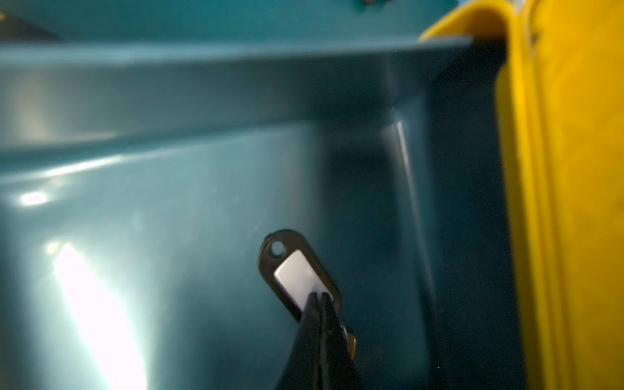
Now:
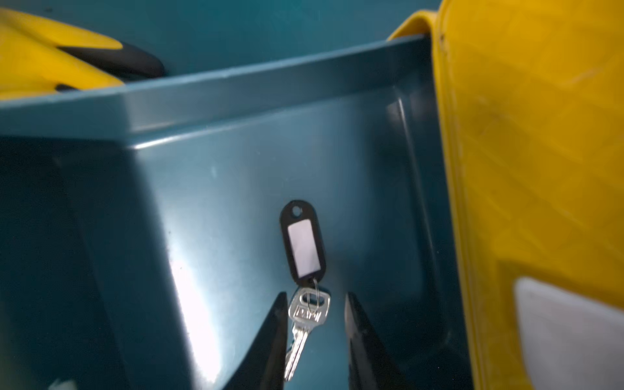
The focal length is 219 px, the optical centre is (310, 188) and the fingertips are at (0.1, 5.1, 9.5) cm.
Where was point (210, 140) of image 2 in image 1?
[137, 169]
